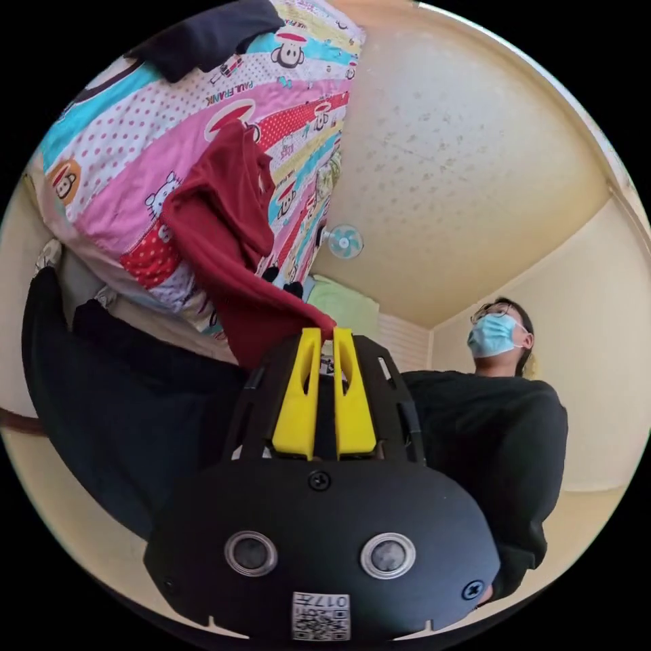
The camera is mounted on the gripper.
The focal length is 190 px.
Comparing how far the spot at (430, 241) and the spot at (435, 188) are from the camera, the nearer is the spot at (435, 188).
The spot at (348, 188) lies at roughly one hundred fifty-two centimetres from the camera.
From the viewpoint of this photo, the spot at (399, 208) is one hundred fifty-eight centimetres away.
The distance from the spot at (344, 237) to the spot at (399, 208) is sixty-four centimetres.
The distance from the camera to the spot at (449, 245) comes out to one hundred seventy-eight centimetres.
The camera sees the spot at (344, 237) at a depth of one hundred eighty-three centimetres.
